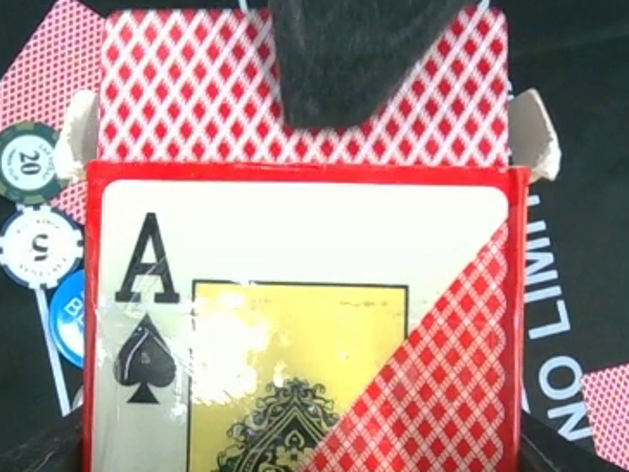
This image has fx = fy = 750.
Please report the distance between the lens and point (560, 87). [m] Tell me briefly.
Its depth is about 0.393 m.
Point (196, 305) is how far from the camera? [m] Tell me briefly.
That's 0.109 m.
How far is point (336, 54) from me, looking through this camera? [m] Tell me briefly.
Approximately 0.108 m.
Please report the distance between the lens and point (434, 52). [m] Tell me briefly.
Roughly 0.115 m from the viewpoint.
